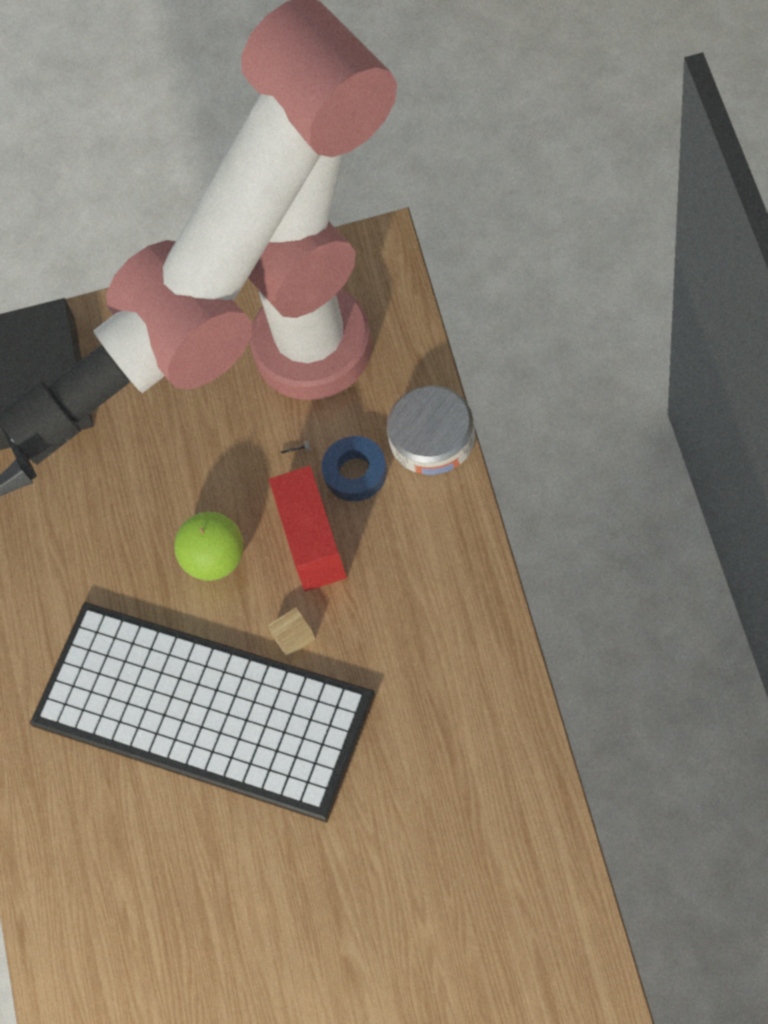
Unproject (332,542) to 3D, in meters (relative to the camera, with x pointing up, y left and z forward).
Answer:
(-0.029, 0.048, 1.827)

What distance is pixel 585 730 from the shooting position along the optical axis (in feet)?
8.089

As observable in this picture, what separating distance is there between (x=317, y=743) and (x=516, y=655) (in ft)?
0.667

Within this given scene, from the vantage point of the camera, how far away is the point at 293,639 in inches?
72.05

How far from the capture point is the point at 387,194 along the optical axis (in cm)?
284.4

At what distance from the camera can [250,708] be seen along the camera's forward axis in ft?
5.955

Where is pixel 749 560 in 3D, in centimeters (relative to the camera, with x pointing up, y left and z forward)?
(-5.8, -43.7, 233.0)

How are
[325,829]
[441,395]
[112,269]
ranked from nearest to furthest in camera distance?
[325,829] → [441,395] → [112,269]

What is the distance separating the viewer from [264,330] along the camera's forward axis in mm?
1963

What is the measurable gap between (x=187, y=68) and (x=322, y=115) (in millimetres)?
1436

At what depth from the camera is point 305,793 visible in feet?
5.810

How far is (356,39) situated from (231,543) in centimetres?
49.1

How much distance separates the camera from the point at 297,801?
1.772m

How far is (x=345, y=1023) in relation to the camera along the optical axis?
66.77 inches

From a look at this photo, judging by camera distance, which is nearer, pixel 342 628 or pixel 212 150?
pixel 342 628

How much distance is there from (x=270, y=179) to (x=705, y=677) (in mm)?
1076

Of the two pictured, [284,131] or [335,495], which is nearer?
[284,131]
